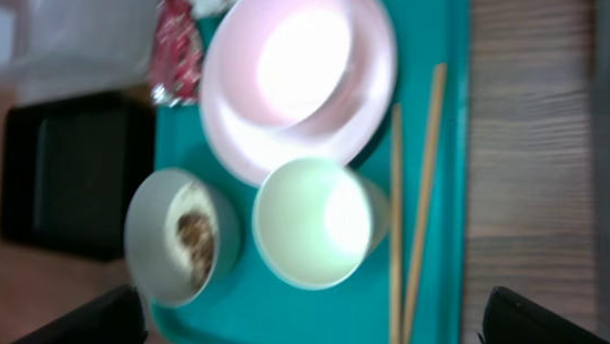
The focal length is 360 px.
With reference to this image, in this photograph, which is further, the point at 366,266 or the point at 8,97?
the point at 8,97

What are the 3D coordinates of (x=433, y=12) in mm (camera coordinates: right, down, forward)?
(95, -118, 264)

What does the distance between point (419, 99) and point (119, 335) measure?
0.240 meters

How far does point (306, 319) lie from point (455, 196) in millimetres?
158

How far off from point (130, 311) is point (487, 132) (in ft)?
0.777

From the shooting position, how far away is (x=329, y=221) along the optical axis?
0.922 feet

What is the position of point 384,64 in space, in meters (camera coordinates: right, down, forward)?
(0.058, -0.078, 0.261)

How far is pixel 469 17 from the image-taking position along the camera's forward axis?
254mm

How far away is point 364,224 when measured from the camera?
270 mm

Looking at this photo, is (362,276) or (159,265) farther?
(159,265)

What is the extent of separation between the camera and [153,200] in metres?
0.358

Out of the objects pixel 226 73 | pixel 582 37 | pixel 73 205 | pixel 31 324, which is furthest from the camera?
pixel 31 324

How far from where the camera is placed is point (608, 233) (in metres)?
0.194

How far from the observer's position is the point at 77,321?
2.85 inches

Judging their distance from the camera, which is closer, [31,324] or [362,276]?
[362,276]

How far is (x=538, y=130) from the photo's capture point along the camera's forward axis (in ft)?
0.753

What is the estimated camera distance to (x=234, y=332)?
0.337 m

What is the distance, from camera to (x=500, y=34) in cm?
24.4

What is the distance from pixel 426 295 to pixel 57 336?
238 millimetres

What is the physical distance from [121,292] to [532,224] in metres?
0.238

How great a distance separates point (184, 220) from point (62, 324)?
280mm

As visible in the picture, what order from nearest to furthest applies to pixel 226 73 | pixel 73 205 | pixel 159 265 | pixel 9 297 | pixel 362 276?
1. pixel 362 276
2. pixel 226 73
3. pixel 159 265
4. pixel 73 205
5. pixel 9 297

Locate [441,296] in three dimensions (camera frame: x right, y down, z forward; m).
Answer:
(0.096, 0.087, 0.248)
